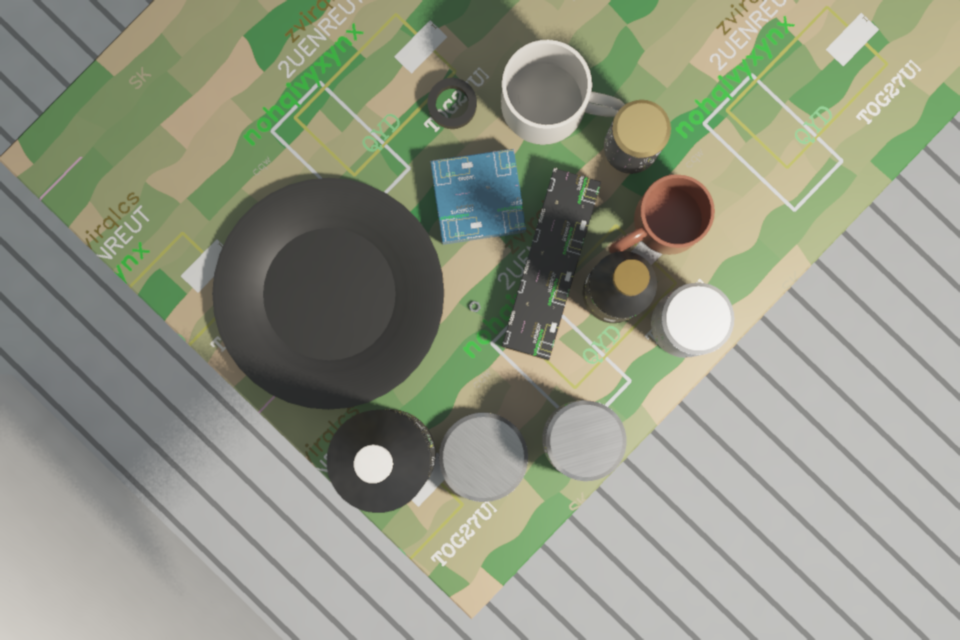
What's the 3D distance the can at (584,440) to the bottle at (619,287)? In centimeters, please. 18 cm
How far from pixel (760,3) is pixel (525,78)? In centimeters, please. 24 cm
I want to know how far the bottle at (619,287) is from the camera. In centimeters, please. 166 cm
